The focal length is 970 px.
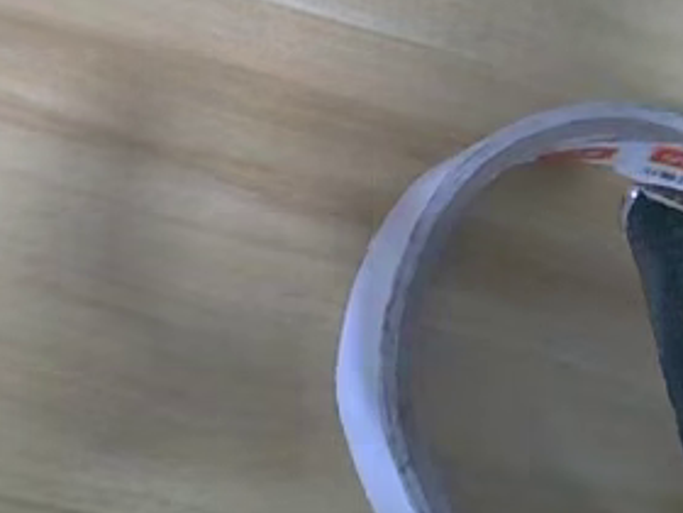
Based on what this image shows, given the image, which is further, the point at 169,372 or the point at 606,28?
the point at 606,28

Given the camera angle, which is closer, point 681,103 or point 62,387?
point 62,387

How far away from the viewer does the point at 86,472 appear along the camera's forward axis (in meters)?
0.137

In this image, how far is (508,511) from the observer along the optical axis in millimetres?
161

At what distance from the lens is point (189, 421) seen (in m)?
0.144

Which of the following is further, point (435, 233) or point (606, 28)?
point (606, 28)

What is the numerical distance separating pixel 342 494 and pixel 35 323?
53 mm

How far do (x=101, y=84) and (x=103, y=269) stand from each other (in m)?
0.030

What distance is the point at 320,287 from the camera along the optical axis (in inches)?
6.14

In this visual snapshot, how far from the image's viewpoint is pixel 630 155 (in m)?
0.175

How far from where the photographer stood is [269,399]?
0.149 m

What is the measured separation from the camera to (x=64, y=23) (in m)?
0.148

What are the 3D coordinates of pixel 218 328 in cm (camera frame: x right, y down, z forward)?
(-1.9, 1.1, 14.8)

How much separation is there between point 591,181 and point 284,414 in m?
0.071

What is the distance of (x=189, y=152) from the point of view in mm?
152

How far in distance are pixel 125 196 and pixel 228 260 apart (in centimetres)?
1.9

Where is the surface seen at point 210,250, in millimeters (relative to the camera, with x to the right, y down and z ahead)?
(-21, -1, 150)

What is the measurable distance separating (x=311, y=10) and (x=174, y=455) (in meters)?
0.077

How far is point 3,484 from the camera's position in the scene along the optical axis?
0.132 m

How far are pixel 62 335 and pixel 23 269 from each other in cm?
1.1

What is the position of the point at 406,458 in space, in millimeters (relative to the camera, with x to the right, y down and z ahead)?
(9, 28, 140)
